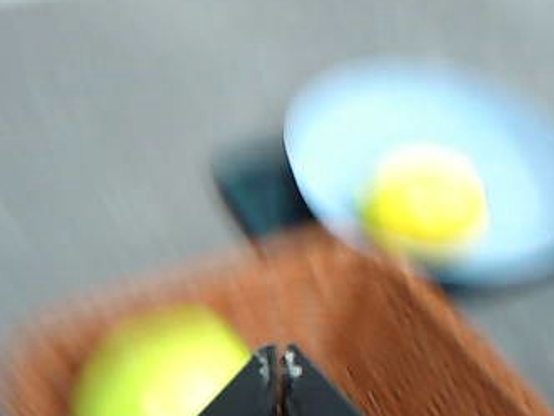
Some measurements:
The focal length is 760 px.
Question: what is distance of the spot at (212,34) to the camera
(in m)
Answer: about 0.669 metres

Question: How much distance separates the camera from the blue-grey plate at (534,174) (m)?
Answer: about 0.538 metres

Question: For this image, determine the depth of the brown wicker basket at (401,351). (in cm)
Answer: about 36.1 centimetres

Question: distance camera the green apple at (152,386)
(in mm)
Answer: about 276 millimetres

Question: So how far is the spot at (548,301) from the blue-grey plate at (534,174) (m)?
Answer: about 0.120 metres

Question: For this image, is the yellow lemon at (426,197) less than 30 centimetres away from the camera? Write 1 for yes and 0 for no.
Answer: 0

